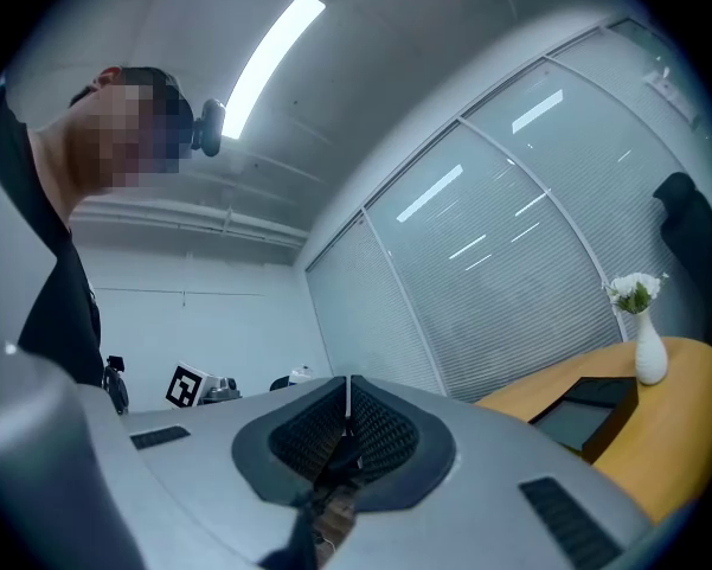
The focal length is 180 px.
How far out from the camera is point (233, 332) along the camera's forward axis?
149.5 cm

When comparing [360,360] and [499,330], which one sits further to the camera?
[360,360]

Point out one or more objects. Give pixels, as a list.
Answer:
- dark lid [581, 408]

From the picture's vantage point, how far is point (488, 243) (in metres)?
0.91

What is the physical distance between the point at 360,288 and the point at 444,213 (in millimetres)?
884

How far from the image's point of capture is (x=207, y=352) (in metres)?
1.25

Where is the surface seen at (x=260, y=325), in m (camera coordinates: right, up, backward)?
(-1.000, -0.420, -1.700)

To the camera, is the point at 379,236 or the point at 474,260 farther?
the point at 379,236

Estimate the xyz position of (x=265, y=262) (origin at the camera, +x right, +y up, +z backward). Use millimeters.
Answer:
(-1162, 297, -2153)

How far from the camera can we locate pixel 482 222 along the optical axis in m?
0.93

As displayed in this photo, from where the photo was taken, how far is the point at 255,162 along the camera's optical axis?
183.4 centimetres

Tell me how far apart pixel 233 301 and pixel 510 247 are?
2323mm

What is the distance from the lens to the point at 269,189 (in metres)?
2.09

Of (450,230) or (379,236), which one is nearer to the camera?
(450,230)

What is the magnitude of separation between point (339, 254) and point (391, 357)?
42.47 inches

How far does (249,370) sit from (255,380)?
114 millimetres

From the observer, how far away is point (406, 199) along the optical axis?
1.29 m

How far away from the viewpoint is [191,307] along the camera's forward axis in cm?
132.7
